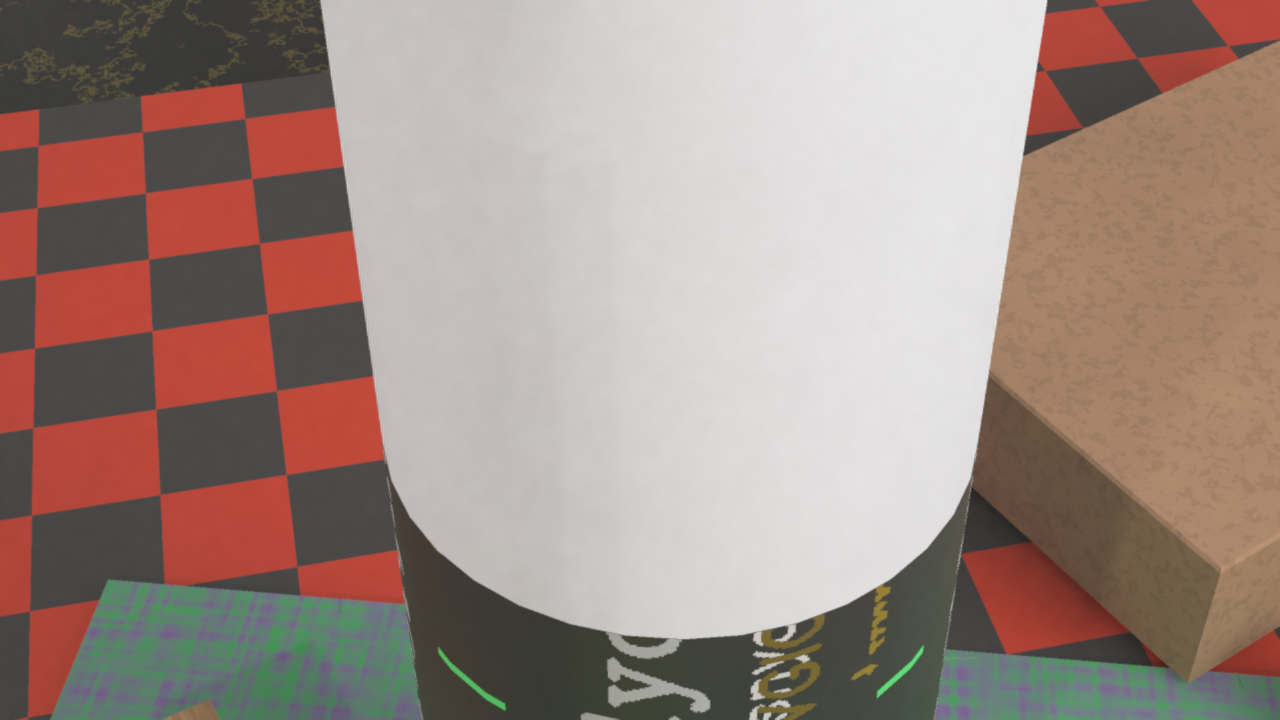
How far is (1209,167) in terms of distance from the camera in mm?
517

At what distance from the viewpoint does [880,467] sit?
0.797 ft

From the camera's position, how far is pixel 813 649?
0.857ft

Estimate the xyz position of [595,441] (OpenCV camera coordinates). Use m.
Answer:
(-0.005, 0.010, 0.231)

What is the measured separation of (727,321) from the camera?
0.709 ft

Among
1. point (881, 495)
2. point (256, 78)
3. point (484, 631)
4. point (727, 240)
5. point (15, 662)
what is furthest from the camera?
point (256, 78)

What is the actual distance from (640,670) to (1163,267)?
0.890 feet

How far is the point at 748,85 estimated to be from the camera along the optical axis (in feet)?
0.654

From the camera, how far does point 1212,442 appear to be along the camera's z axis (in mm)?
441

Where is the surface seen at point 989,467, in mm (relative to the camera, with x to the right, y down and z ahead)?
(86, 27, 475)

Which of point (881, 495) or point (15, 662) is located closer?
point (881, 495)

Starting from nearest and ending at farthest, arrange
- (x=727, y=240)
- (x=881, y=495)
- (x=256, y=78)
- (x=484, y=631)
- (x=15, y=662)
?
1. (x=727, y=240)
2. (x=881, y=495)
3. (x=484, y=631)
4. (x=15, y=662)
5. (x=256, y=78)

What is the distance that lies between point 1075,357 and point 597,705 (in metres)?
0.230

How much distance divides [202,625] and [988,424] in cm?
19.4

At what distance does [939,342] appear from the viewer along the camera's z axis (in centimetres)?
23.6

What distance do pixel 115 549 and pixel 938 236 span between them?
310 mm

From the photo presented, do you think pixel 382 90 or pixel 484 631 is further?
pixel 484 631

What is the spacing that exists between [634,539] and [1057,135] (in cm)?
39.3

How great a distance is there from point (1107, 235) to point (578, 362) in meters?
0.304

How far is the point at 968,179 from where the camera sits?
22.0cm

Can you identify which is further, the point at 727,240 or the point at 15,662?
the point at 15,662

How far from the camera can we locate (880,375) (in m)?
0.231

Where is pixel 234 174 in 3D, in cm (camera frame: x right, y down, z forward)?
(-12.4, -5.7, 58.9)
